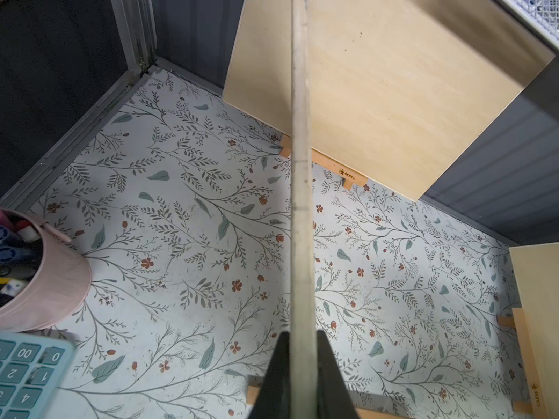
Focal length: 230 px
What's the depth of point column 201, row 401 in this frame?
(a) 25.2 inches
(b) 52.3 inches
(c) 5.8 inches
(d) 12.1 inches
(d)
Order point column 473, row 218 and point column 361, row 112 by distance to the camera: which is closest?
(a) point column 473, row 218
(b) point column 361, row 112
(b)
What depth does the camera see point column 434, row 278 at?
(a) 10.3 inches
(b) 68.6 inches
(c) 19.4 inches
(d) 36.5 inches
(c)
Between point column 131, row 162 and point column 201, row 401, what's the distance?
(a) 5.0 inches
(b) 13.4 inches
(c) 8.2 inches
(b)
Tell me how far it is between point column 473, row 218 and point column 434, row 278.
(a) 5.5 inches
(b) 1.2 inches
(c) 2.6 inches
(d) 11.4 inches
(d)
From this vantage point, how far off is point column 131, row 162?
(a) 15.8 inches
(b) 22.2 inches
(a)
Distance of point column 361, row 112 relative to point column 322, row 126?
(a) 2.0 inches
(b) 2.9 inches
(b)
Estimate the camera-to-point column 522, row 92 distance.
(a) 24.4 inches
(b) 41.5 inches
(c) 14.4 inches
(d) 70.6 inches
(c)
